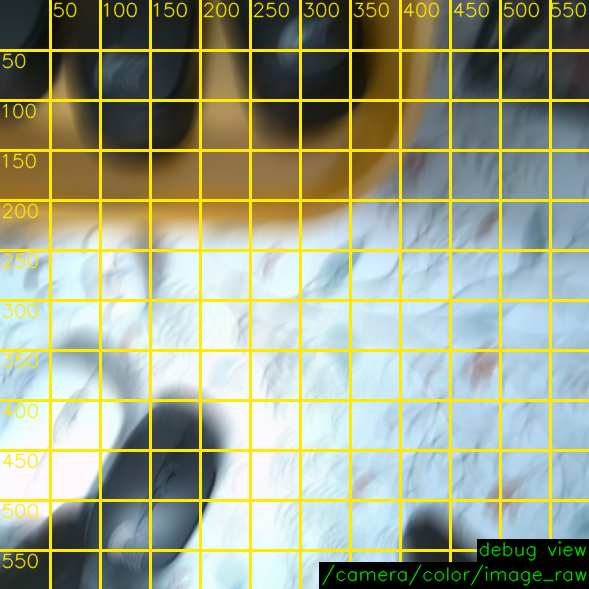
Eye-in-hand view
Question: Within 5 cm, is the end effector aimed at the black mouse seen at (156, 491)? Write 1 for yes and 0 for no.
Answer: 0

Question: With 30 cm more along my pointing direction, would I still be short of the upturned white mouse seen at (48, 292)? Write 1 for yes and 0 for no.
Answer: 0

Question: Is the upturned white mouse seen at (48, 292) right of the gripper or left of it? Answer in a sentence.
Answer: Aligning the TCP with the upturned white mouse seen at (48, 292) requires a shift to the left.

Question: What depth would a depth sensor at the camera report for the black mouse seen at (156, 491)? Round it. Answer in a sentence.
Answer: In camera coordinates, the black mouse seen at (156, 491) has a depth of 21 cm.

